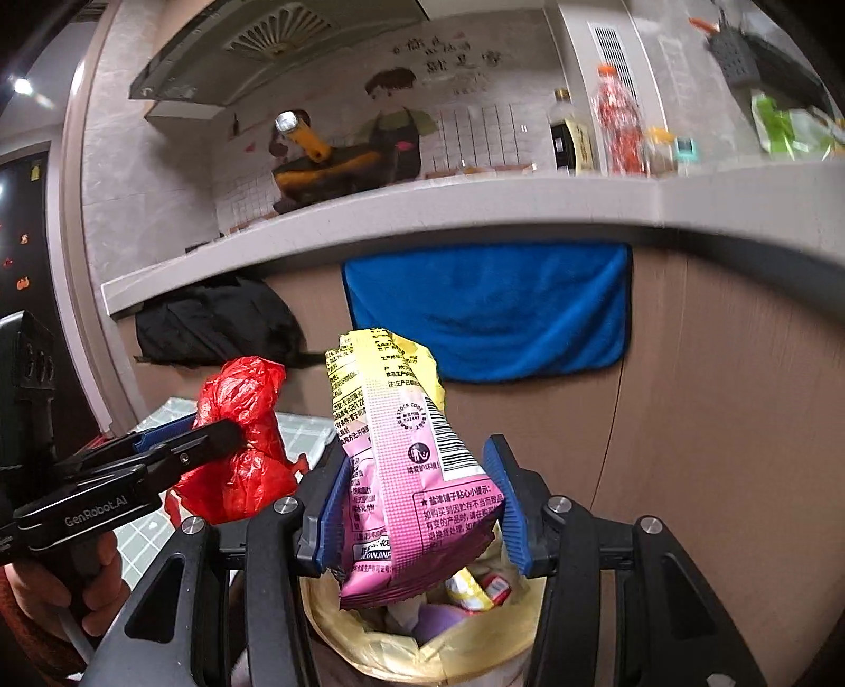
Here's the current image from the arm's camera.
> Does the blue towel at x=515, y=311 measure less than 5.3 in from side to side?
no
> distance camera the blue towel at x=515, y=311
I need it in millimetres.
367 mm
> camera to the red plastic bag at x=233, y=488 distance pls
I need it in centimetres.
15.0 cm
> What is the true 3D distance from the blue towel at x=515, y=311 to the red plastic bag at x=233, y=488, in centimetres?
33.1 cm
